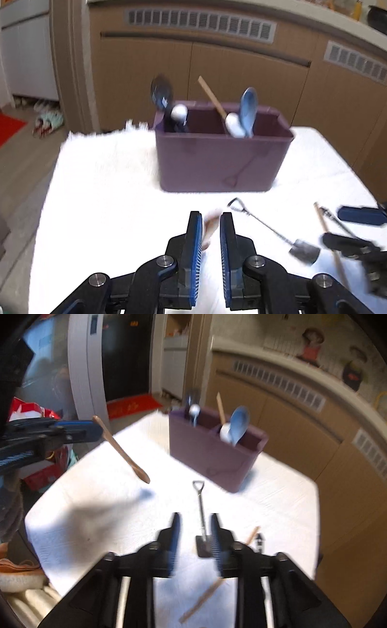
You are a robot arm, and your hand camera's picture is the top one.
Q1. Report the depth value at the blue spoon at (248,111). Give it in cm.
A1. 32.2

Q2. Estimate the true distance between the purple utensil box at (224,161) and the white cloth at (105,204). Give it in cm.
A2. 18.1

Q3. closer one? the white cloth at (105,204) / pixel (201,307)
A3. pixel (201,307)

Q4. If you measured from the camera, would pixel (161,274) or the purple utensil box at (224,161) be closer?
A4. pixel (161,274)

Q5. At what distance from the camera does pixel (168,106) appear? Give it in cm.
A5. 30.0

Q6. How much farther from the viewer is pixel (24,153) than pixel (272,44)? Give it in cm.
A6. 44.8

Q7. how far away is pixel (224,65) from the camera in this shot
Give it in cm.
A7. 78.1

